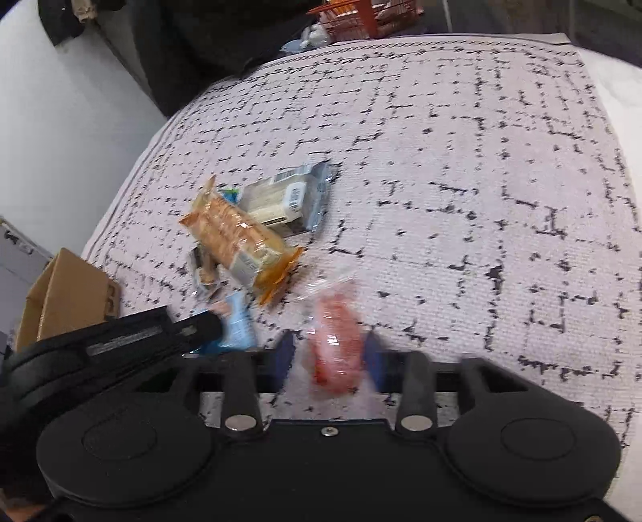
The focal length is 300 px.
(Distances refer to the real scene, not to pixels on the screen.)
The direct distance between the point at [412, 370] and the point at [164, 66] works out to 0.577m.
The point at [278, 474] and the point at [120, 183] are 1.508m apart.
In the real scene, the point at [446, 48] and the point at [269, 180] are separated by 0.264m, point to point.
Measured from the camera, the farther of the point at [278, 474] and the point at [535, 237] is the point at [535, 237].
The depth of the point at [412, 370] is 0.082m.
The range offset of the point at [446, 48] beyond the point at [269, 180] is 0.038m.
